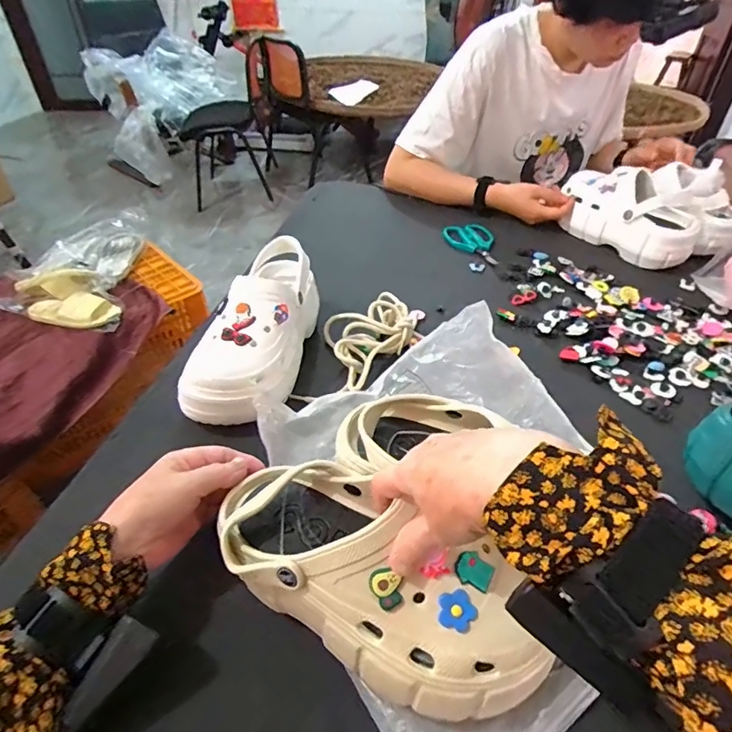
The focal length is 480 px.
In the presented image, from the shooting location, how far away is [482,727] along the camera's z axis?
0.323 meters

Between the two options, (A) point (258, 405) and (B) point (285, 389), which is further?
(B) point (285, 389)

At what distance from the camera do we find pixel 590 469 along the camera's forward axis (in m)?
0.217

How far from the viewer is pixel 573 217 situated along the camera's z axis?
86.0 cm

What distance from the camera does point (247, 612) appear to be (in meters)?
0.390

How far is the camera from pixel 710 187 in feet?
2.601

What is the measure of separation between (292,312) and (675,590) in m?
0.449

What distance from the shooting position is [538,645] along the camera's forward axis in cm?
30.1

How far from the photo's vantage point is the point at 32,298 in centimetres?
145.1

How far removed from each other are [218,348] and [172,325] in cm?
120.4

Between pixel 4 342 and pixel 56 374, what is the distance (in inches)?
8.37

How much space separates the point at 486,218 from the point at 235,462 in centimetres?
71.8

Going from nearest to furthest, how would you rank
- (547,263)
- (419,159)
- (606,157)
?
(547,263)
(419,159)
(606,157)

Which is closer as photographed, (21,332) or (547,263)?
(547,263)

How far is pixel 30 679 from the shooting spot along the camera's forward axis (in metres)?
0.306

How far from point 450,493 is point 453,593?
102 millimetres

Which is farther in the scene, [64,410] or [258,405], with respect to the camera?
[64,410]

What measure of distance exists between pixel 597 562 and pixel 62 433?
4.620 ft

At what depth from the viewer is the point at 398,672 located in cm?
30.5

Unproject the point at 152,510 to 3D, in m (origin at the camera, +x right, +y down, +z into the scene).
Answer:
(-0.160, 0.108, 0.359)

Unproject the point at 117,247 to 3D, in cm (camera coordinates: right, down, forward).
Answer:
(-83.8, -39.9, 162.2)

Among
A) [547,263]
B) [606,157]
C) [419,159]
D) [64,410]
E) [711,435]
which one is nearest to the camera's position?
[711,435]

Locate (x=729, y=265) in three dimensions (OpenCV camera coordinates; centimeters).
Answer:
(52.8, -14.6, 69.0)
